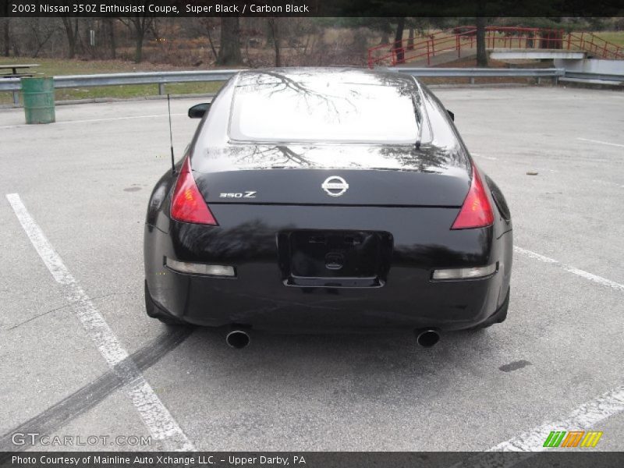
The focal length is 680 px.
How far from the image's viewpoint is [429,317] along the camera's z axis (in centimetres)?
316

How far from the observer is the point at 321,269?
3.10 meters

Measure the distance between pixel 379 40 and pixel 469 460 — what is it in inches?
1863

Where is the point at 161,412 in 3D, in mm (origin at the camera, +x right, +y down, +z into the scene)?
(-692, 821, 3117)

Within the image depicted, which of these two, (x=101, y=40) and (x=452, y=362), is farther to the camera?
(x=101, y=40)

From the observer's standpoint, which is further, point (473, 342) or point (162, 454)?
point (473, 342)

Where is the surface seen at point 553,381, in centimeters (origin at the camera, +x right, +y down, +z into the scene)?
(124, 75, 346)

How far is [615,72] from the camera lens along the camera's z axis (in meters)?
24.7

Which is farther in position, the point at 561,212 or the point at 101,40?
the point at 101,40

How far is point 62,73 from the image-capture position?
28812 millimetres

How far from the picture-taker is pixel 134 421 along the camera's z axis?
9.96 feet

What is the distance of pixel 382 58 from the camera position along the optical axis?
98.4ft

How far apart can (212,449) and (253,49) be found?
142 feet

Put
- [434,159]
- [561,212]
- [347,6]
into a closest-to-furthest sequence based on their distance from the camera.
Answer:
1. [434,159]
2. [561,212]
3. [347,6]

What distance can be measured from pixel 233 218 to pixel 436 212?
36.6 inches

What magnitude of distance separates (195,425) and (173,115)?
13.0m

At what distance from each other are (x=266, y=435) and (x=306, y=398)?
379mm

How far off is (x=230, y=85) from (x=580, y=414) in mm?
2786

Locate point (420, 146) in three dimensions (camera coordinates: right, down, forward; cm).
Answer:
(57, -46, 356)

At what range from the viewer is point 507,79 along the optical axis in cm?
2752

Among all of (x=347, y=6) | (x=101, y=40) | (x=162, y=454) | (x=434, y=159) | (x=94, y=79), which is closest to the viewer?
(x=162, y=454)

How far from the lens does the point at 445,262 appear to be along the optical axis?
10.1 feet

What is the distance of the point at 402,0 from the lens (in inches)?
1437
